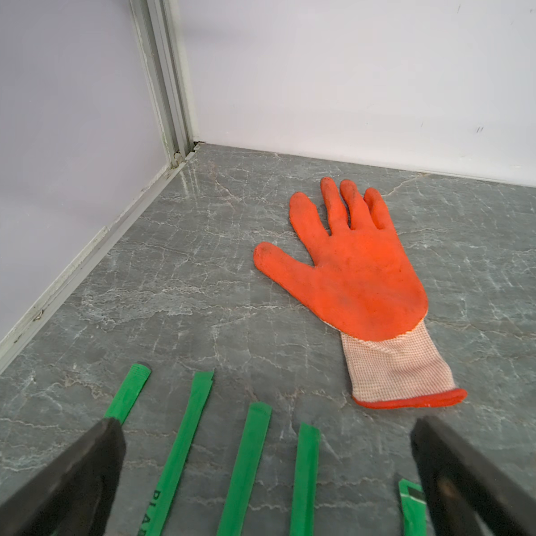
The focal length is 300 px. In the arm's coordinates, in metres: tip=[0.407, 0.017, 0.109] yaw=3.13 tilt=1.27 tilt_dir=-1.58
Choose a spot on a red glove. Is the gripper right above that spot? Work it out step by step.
Red glove: pixel (361, 289)
Spot straight below the gripper: (264, 501)
Gap right in the picture ~ 0.079 m
Gap up in the picture ~ 0.130 m
Picture right, in the arm's axes = (cos(yaw), sin(yaw)) = (cos(3.13), sin(3.13)) = (-1.000, 0.012)
Picture up, in the arm's axes = (-sin(yaw), cos(yaw)) = (-0.012, -1.000)
Move = gap right * picture right + gap up * picture up = 0.079 * (-1.000, 0.012) + 0.130 * (-0.012, -1.000) = (-0.081, -0.129) m
Target = tip + move = (0.407, 0.017) + (-0.081, -0.129) = (0.326, -0.112) m
Length of the move = sqrt((-0.081)**2 + (-0.129)**2) = 0.152 m
Lined up (within 0.02 m)? 0.152 >= 0.02, so no
